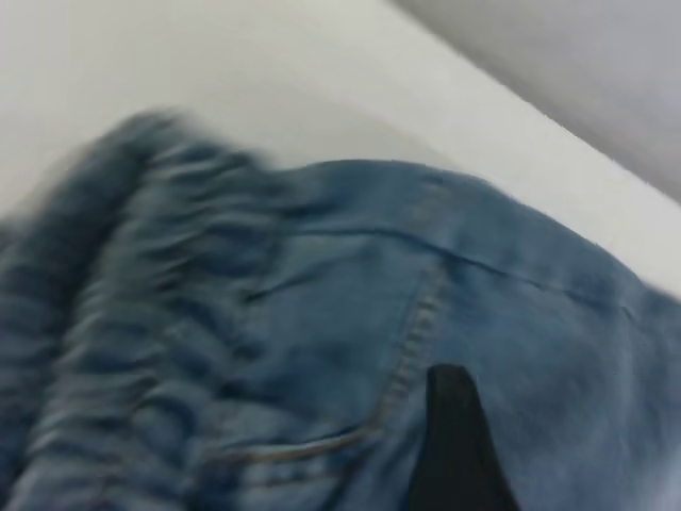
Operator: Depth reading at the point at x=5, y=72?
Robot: 20.4 centimetres.
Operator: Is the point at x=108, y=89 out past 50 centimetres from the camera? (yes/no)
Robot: No.
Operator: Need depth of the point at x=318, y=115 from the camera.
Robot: I'd say 25.7 centimetres.
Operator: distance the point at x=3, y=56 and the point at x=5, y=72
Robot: Straight line: 0.6 centimetres.
